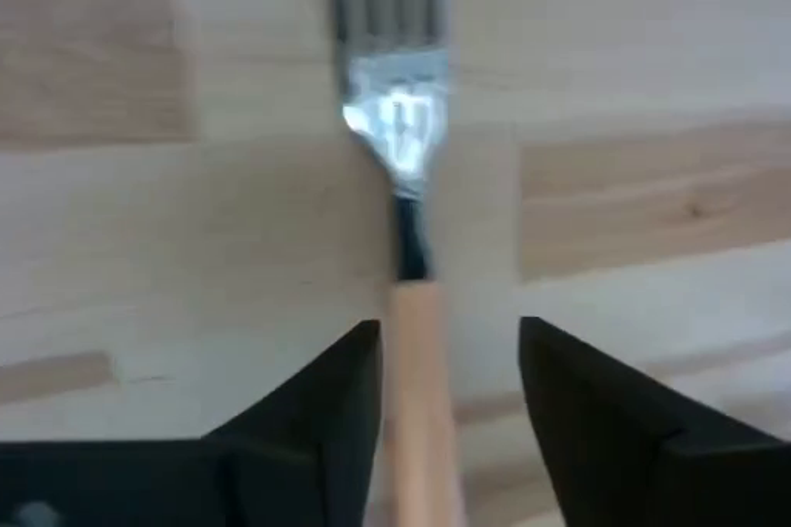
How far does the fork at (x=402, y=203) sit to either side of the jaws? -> Left: 0.4 inches
